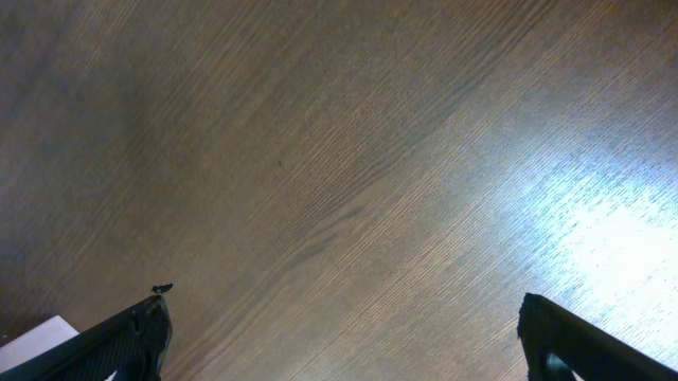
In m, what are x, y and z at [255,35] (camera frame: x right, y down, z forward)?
(-0.072, -0.138, 0.307)

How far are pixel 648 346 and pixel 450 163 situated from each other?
258 mm

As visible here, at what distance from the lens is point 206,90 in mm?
318

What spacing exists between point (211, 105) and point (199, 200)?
0.302 feet

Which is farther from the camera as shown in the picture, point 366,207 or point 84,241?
point 84,241

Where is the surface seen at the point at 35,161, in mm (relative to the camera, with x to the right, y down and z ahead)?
(-302, -28, 342)

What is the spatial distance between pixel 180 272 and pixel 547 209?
14.12 inches

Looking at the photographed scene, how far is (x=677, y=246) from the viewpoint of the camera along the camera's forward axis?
1.007 ft

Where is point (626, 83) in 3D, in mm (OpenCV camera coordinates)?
(247, -90, 289)

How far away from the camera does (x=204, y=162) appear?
328mm

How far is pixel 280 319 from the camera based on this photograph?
0.35 meters

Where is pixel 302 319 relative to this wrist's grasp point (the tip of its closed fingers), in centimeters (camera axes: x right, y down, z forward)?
(-3.4, 9.6, 25.1)

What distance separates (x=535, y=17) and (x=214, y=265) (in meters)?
0.37

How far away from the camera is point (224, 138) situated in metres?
0.32

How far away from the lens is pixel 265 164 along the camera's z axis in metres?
0.32

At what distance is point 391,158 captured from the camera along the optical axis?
1.030 feet

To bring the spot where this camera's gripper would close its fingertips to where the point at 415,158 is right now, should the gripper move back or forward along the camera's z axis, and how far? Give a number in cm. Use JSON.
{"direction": "forward", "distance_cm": 21.8}

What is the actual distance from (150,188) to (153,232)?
0.04 m

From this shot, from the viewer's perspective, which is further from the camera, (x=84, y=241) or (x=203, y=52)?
(x=84, y=241)

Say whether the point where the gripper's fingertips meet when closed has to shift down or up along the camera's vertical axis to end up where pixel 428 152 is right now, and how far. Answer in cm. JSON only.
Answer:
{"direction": "up", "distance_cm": 6.8}

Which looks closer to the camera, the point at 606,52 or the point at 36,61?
the point at 606,52

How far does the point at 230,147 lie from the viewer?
32.4 centimetres

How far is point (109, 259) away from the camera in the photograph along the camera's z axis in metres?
0.35

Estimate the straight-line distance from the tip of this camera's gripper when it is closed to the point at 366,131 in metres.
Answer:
0.24

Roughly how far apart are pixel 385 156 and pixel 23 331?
1.425 ft
